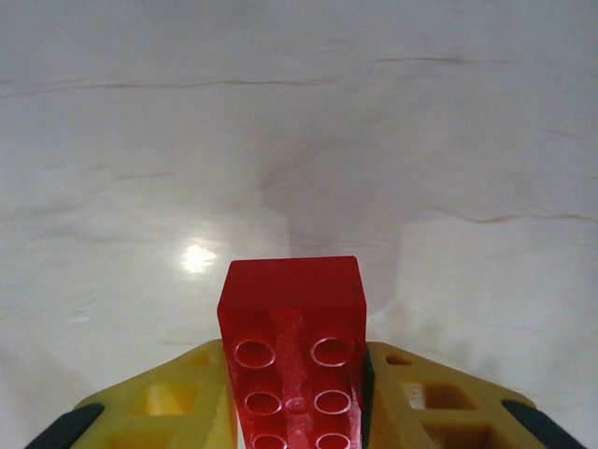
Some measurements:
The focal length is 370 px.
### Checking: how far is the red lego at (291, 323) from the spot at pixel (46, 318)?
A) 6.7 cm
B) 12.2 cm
B

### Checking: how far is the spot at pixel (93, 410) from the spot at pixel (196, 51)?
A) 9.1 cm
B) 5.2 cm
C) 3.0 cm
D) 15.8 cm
A

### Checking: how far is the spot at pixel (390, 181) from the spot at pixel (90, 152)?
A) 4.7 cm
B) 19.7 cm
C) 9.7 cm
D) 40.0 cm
C

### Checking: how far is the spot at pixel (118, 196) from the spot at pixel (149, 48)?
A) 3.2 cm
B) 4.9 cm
B

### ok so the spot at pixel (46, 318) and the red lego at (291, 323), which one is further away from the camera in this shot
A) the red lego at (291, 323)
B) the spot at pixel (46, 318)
B

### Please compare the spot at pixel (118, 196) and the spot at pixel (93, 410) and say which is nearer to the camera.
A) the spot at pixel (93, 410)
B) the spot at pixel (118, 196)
A

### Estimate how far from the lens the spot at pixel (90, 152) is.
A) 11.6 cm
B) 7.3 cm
A

